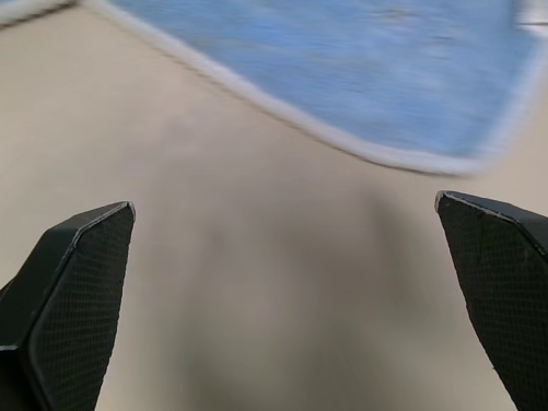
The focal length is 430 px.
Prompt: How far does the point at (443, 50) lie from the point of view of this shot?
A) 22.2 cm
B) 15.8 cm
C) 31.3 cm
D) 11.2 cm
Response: A) 22.2 cm

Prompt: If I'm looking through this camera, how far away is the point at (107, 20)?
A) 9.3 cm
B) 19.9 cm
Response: B) 19.9 cm

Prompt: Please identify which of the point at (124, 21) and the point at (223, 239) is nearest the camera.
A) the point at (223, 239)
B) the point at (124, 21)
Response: A) the point at (223, 239)

